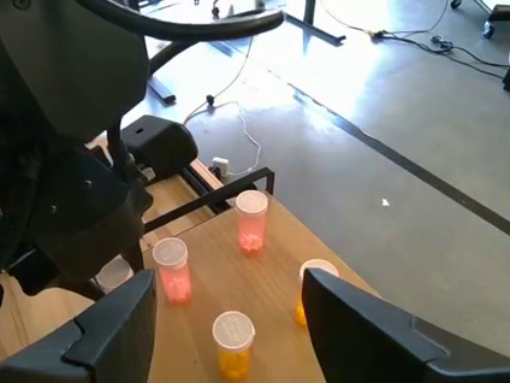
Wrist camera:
The arm's lateral step to align the jaws with the pink bottle near x=251, y=200 is 0.033 m to the right.
The z-distance from the camera to the white cap near x=232, y=325 is 0.252 m.
